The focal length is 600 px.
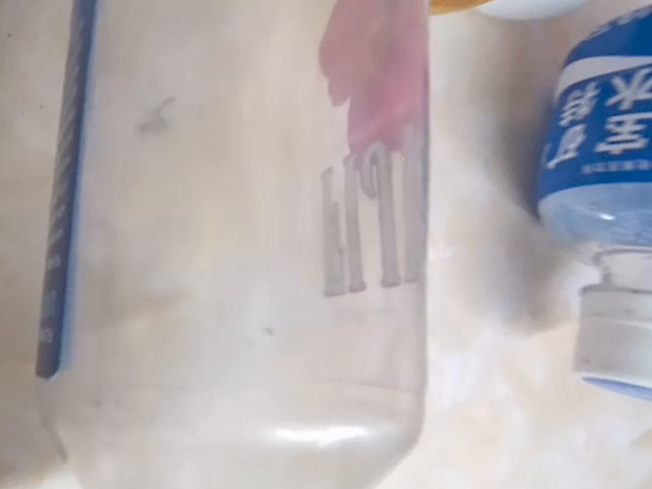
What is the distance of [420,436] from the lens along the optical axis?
0.17 meters

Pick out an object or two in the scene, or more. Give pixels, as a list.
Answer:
- clear plastic bottle (236, 175)

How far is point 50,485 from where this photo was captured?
0.415 feet

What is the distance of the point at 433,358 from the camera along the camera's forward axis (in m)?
0.18

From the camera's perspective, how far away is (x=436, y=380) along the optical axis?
0.604 feet

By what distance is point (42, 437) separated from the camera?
126 millimetres

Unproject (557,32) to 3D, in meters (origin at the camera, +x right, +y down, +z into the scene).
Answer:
(0.071, -0.064, 0.216)

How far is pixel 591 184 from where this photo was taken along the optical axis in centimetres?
17.0

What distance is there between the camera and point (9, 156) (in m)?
0.13

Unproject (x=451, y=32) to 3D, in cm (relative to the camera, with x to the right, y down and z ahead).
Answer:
(3.5, -6.0, 19.4)

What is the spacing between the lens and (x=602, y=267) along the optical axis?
0.18m
